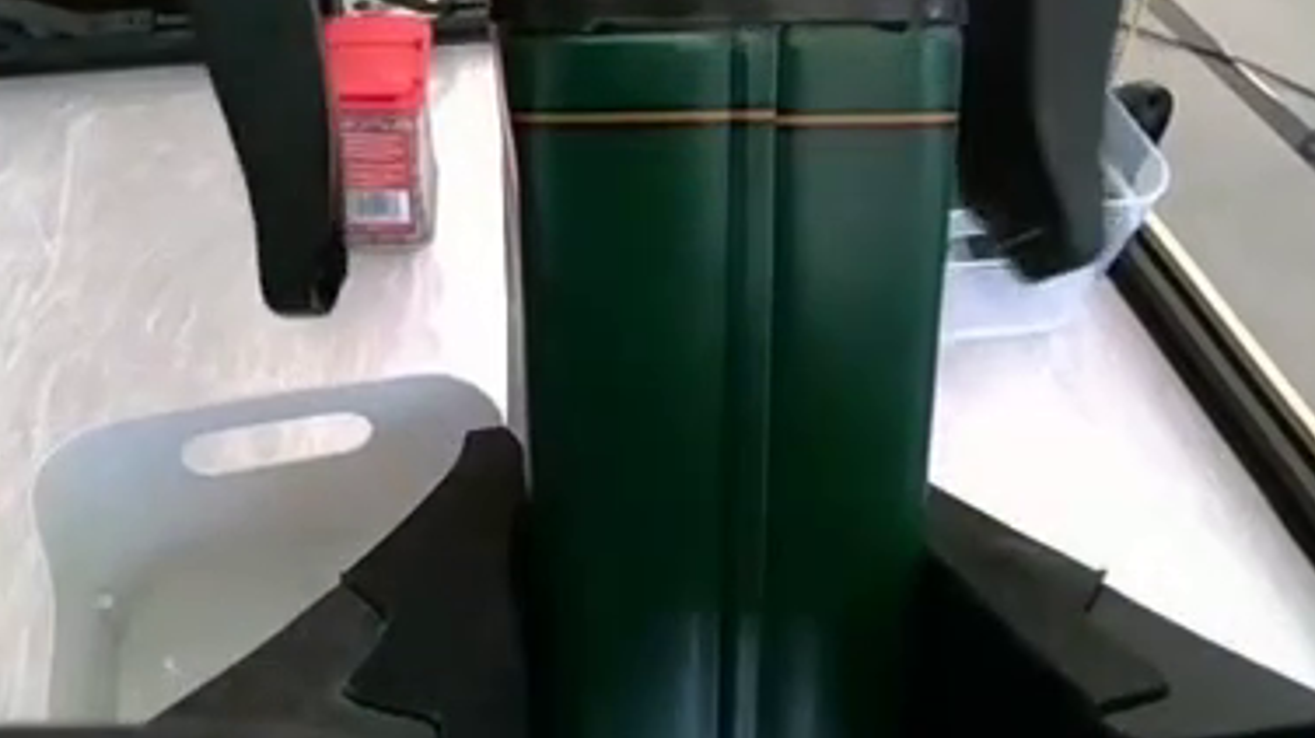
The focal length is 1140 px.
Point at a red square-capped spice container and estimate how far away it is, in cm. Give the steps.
Position in the image: (379, 43)
Opposite edges: (378, 15), (384, 242)
Size in pixels = √((384 - 378)² + (242 - 15)²) = 227 px
Physical size ≈ 10.0 cm
Distance = focal length · physical size / size in pixels = 1140 · 10.0 / 227 = 50.2 cm
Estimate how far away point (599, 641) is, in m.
0.081
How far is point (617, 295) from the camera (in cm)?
7.7
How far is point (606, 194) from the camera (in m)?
0.076
